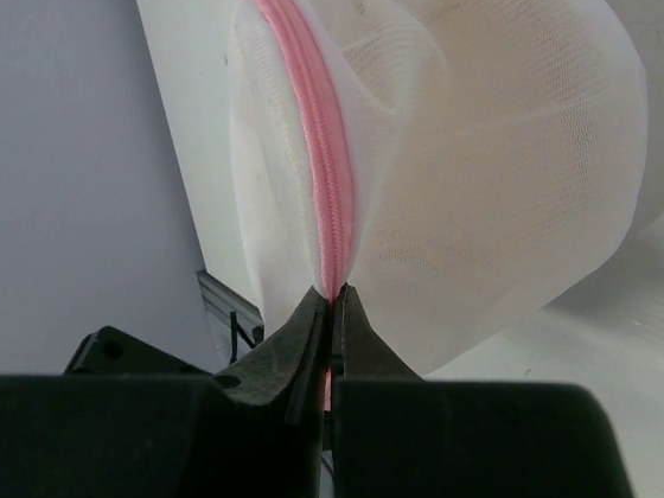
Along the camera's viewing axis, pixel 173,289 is 76.0 centimetres out.
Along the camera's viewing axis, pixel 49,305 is 65.9 centimetres out.
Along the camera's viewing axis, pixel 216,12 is 43.8 centimetres out.
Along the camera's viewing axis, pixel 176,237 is 73.9 centimetres out.
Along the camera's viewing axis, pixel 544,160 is 20.1 centimetres out.
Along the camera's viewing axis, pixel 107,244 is 68.3 centimetres out.
